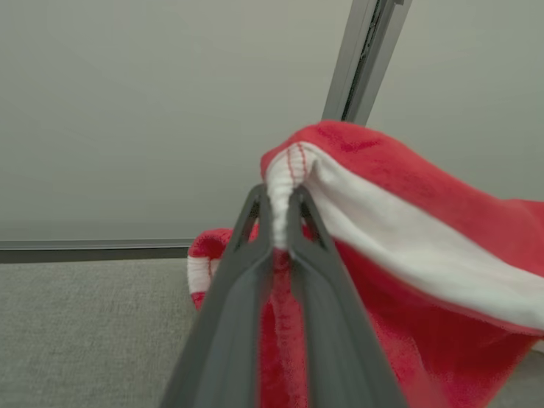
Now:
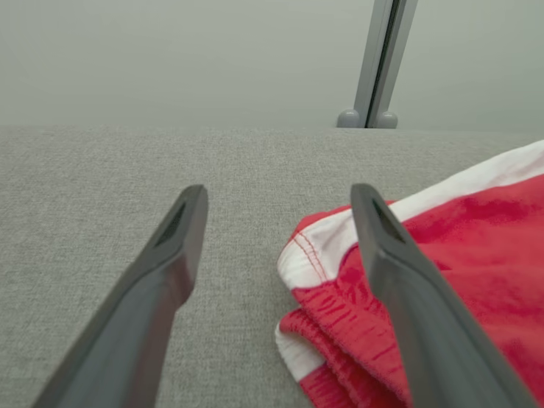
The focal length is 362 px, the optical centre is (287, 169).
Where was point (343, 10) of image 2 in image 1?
[301, 43]
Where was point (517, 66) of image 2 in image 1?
[505, 122]
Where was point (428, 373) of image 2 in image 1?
on the gripper
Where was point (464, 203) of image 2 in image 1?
out of view
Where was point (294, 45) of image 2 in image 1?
[233, 82]
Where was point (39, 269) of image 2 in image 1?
out of view
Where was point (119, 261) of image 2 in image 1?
out of view
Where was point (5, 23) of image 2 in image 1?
out of view
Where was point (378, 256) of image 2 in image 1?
on the gripper
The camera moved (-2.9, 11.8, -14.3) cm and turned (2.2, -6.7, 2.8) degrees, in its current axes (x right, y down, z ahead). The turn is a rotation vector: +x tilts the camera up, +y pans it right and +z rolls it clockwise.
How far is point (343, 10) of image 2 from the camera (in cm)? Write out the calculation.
Same point in image 1: (301, 43)
Lens distortion: small
With the camera's turn undone = (301, 43) rotated by (-2.2, 6.7, -2.8) degrees = (337, 56)
Disparity in y = 56 − 10 = 46 px
Pixels from centre = 56 − 169 = -113 px
Depth = (focal length × move down − pixels from centre × move ahead) ÷ disparity = (362 × 11.8 − (-113) × (-14.3)) ÷ 46 = (4271.6 − 1615.9) ÷ 46 = 2655.7 ÷ 46 = 57.7 cm
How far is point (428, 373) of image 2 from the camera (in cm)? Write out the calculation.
Same point in image 1: it moves with the camera, so can't triangulate
Estimated depth ≈ 6.0 cm
